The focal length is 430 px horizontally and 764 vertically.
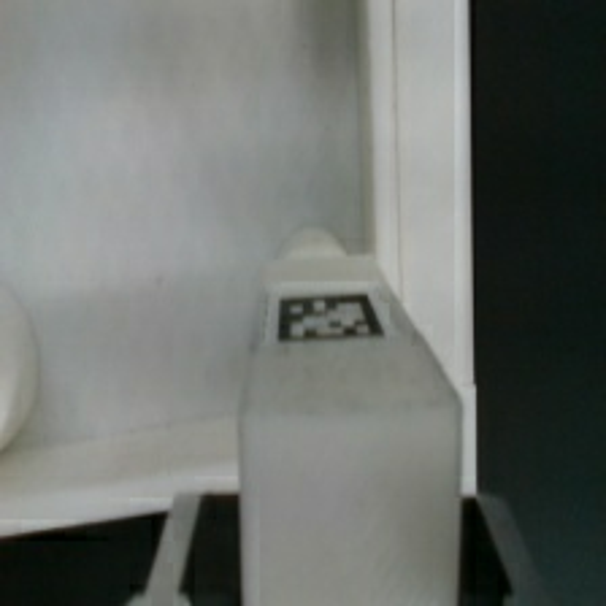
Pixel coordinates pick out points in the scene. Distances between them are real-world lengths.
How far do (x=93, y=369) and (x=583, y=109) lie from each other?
0.18 m

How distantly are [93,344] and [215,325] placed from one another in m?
0.04

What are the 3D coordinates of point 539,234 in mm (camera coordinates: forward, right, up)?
(153, 83, 13)

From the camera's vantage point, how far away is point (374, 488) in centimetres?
6.1

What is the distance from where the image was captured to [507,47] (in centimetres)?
14.7

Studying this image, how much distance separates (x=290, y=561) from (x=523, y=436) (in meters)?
0.13

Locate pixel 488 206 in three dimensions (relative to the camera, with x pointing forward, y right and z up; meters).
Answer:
(0.152, 0.064, 0.018)

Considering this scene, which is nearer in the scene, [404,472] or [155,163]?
[404,472]

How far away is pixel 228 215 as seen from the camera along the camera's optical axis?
149 millimetres

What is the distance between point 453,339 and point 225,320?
77mm

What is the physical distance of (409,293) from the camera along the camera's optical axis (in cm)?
12.6

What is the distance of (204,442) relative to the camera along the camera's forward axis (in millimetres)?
143

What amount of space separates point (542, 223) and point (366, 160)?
2.69 inches

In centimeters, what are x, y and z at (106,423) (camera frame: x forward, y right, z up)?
(15.6, -7.3, -2.6)

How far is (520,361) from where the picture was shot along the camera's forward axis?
0.519 ft

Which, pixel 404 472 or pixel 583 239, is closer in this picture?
pixel 404 472

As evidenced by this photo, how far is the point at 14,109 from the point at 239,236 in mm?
79

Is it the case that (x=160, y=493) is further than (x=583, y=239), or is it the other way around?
(x=583, y=239)

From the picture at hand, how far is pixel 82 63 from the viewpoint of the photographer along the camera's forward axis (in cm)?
14.3

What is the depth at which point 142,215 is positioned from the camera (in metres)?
0.15

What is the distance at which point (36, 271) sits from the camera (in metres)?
0.15

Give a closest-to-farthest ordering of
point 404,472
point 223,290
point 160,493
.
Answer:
point 404,472
point 160,493
point 223,290

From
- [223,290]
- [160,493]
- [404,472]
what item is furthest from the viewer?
[223,290]
